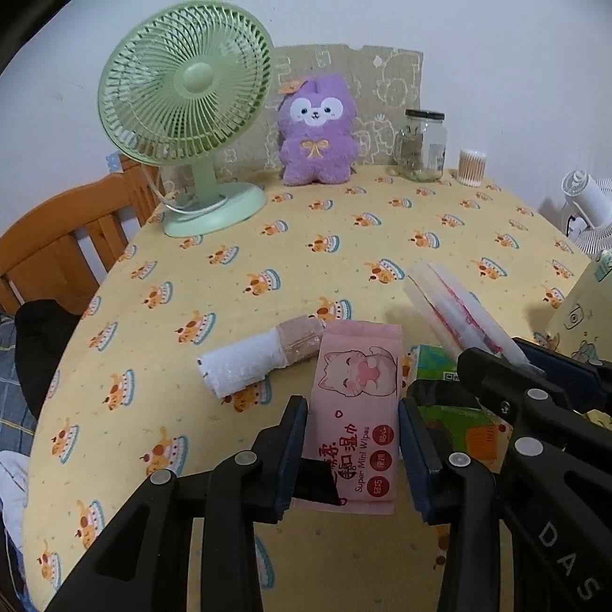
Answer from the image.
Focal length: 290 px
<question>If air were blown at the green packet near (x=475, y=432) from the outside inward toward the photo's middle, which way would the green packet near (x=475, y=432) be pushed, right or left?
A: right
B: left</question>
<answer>B</answer>
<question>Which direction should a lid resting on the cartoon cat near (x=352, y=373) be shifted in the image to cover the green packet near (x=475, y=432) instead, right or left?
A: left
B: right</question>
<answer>B</answer>
